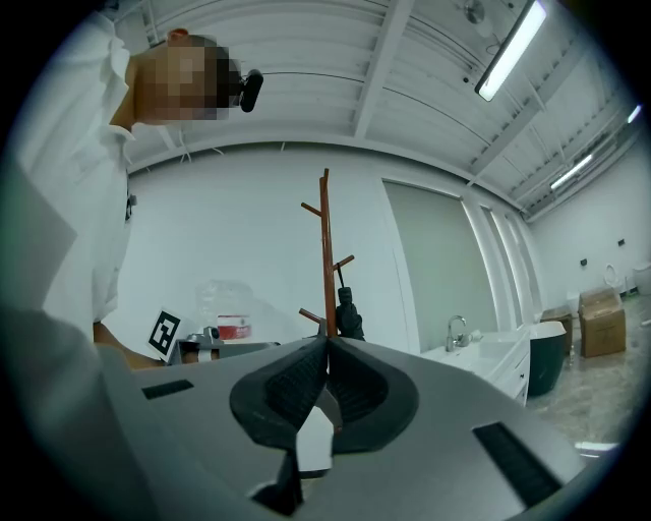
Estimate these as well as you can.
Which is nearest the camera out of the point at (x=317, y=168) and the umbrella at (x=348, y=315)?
The umbrella at (x=348, y=315) is the nearer one.
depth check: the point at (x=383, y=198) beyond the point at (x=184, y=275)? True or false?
True.
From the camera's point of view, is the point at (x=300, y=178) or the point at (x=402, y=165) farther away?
I think the point at (x=402, y=165).
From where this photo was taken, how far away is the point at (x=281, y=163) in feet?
Looks like 4.2 ft.
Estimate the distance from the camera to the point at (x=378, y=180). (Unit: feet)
Estimated at 4.5 ft.
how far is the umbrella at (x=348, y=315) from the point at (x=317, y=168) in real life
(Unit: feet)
My estimate is 4.5 ft.
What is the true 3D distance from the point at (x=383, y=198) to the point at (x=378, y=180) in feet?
~0.8 ft
